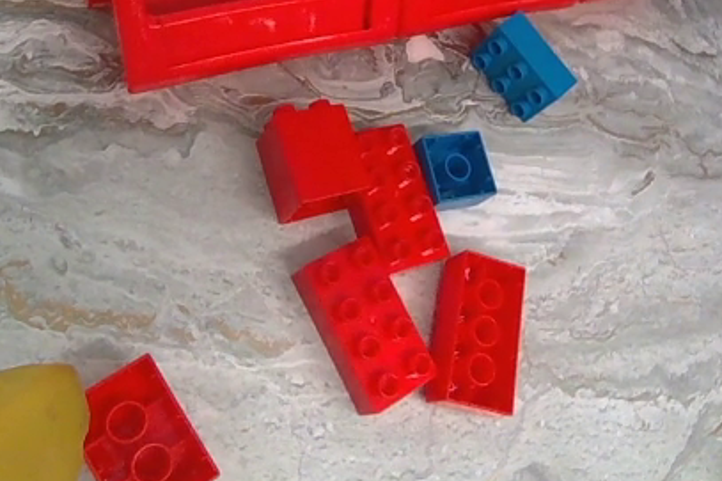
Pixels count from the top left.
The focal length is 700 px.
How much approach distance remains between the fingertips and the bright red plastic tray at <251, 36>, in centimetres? 20.2 cm more.
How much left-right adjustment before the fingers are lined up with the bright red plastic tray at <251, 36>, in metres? I'd say 0.072 m to the left.
